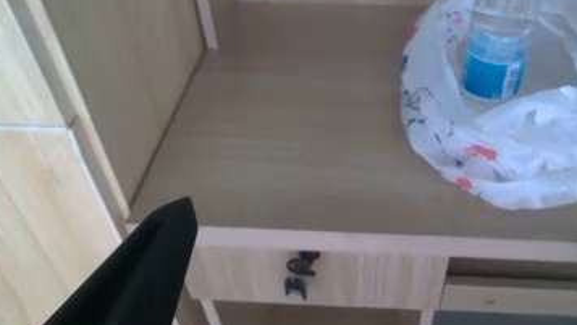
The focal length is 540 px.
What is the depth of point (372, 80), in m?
0.660
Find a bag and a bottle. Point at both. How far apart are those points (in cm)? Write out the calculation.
Bag: at (529, 154), depth ≈ 47.1 cm
Bottle: at (506, 4), depth ≈ 48.4 cm
Offset in the image plane ≈ 13.9 cm
Depth offset = 48.4 − 47.1 = 1.3 cm
Straight-line distance = √(offset in the image plane² + depth offset²) = √(13.9² + 1.3²) = 14.0 cm
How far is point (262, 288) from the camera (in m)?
0.587
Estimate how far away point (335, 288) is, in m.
0.586
